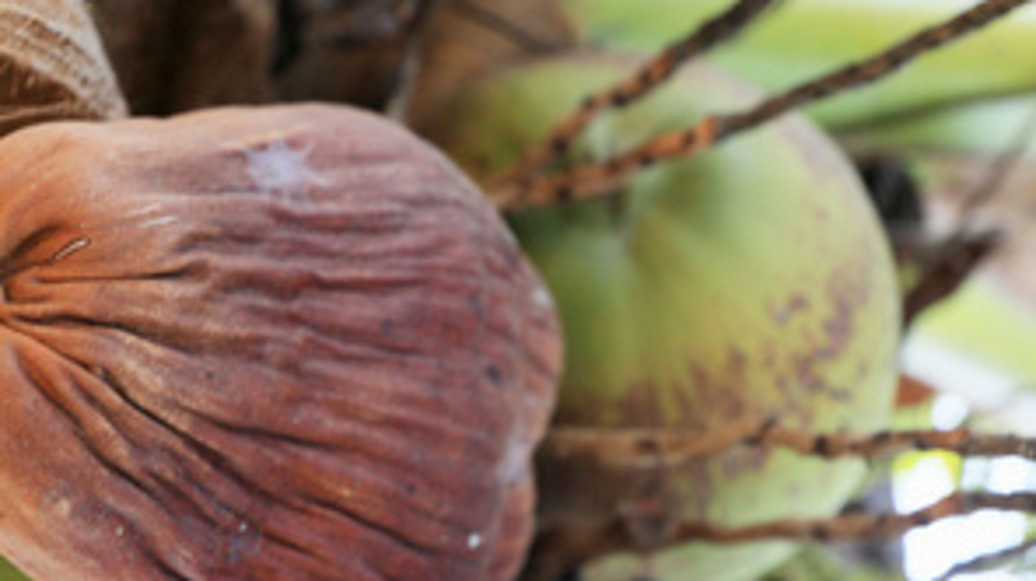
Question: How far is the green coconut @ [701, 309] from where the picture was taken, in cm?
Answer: The green coconut @ [701, 309] is at a depth of 83.6 centimetres.

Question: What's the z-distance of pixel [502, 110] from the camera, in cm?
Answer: Looking through the camera, pixel [502, 110] is about 87.3 centimetres away.

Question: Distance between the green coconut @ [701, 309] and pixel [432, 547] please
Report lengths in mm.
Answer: The vector from the green coconut @ [701, 309] to pixel [432, 547] has a length of 219 millimetres.

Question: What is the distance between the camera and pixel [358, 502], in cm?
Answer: The camera sees pixel [358, 502] at a depth of 62.8 centimetres.

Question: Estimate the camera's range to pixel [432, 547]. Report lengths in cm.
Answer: From where the picture was taken, pixel [432, 547] is about 65.0 centimetres away.

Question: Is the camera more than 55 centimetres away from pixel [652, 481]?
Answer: yes

